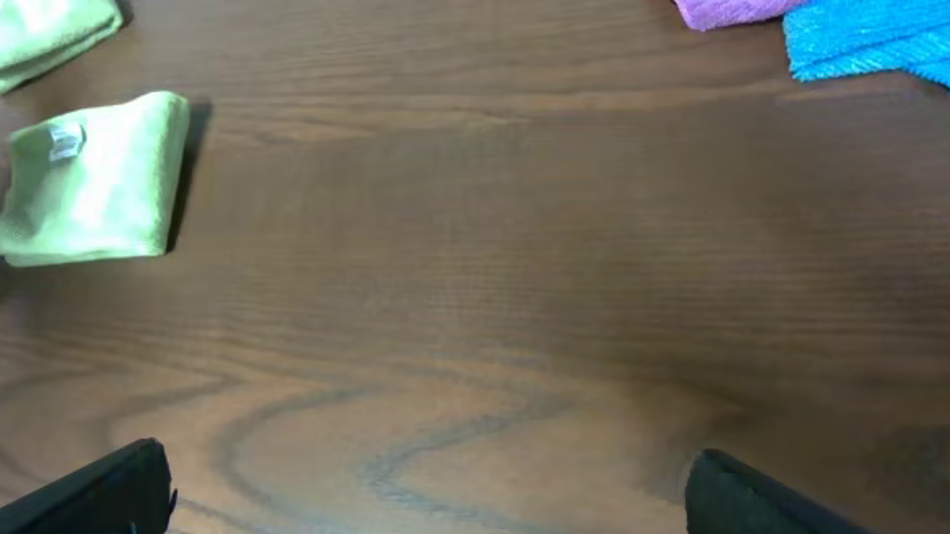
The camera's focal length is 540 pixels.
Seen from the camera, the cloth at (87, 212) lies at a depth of 37.0cm.
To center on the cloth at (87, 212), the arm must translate left.
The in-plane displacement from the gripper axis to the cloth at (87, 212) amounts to 23.7cm left and 3.1cm down.
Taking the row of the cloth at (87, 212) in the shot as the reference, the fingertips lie below it.
